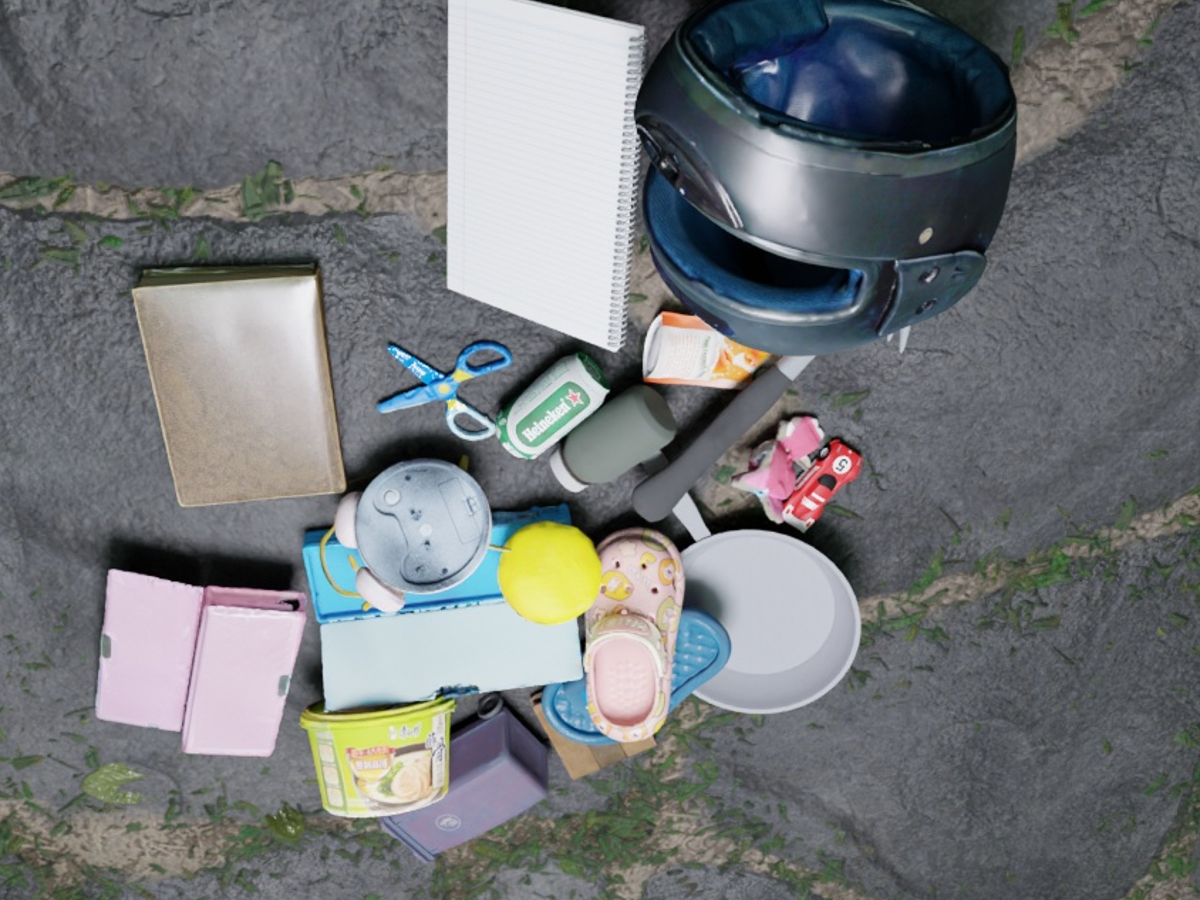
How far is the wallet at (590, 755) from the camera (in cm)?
134.5
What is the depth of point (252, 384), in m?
1.083
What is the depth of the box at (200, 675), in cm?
121.0
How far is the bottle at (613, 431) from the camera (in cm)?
114.3
